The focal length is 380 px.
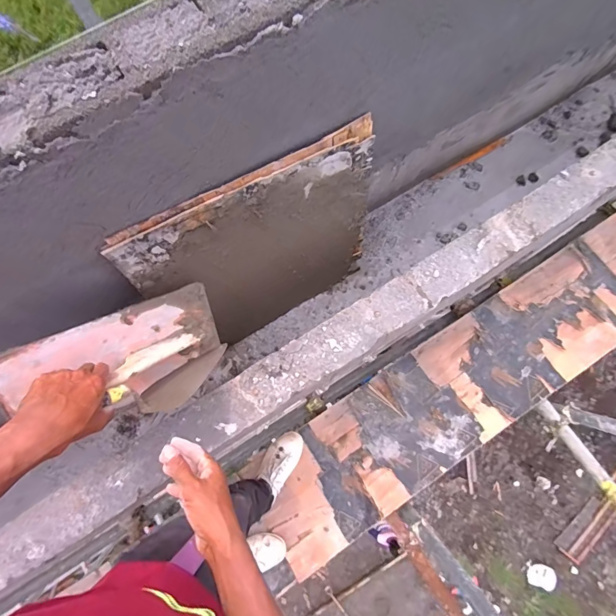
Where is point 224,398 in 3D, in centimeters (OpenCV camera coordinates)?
(-15.7, 17.0, 71.0)

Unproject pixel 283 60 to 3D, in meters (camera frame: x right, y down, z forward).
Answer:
(-0.030, -0.307, 0.468)

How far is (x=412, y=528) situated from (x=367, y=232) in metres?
1.00

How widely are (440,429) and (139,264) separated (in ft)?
3.67

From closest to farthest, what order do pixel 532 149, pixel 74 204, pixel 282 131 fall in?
pixel 74 204, pixel 282 131, pixel 532 149

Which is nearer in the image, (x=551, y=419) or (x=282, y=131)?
(x=282, y=131)

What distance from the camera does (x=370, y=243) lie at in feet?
3.52

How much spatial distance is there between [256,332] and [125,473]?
0.45 meters

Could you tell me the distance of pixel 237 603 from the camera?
0.39 meters

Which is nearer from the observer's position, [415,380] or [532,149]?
[532,149]

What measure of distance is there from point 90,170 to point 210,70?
0.18 meters

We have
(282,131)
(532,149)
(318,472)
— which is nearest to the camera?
(282,131)

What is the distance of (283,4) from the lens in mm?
427

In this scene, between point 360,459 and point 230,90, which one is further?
point 360,459

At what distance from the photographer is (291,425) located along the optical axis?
142.1cm

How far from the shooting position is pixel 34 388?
46.8 cm

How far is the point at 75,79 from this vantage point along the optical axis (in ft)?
1.35

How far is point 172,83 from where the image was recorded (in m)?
0.42

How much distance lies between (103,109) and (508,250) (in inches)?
28.64

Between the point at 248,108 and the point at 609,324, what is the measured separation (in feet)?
4.81

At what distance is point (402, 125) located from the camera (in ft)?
2.50

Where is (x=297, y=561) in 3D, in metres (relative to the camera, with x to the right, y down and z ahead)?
(-0.033, 0.813, 1.208)

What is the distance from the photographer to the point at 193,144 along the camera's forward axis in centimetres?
50.0
